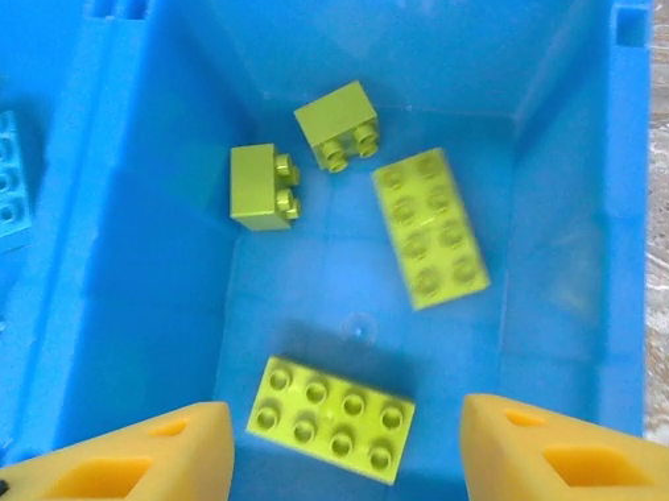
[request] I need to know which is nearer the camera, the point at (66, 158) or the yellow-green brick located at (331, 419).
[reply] The point at (66, 158), by the look of it.
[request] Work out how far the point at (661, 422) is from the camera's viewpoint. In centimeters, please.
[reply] About 21.9 centimeters.
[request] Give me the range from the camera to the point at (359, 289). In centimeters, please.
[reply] I'd estimate 24.0 centimeters.
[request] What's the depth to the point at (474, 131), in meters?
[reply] Depth: 0.243 meters.
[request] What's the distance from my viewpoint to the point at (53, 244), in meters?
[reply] Somewhere near 0.143 meters.
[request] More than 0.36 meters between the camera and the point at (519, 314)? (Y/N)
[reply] N
